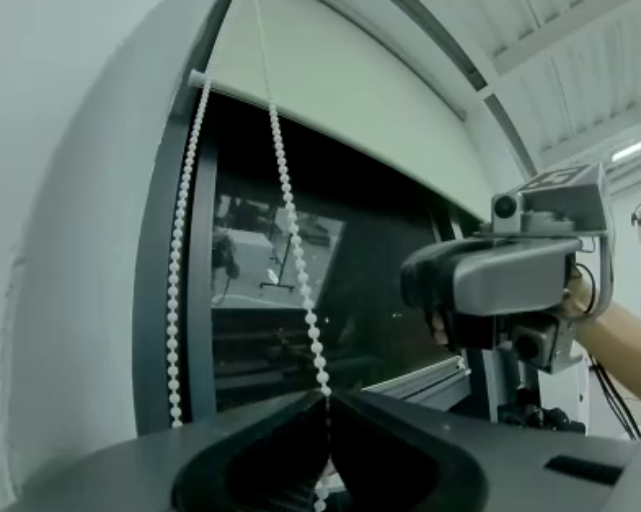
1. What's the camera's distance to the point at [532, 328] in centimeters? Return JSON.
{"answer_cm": 13.4}
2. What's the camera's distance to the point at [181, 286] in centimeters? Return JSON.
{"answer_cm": 27.8}
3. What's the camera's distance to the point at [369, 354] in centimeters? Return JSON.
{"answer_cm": 42.5}
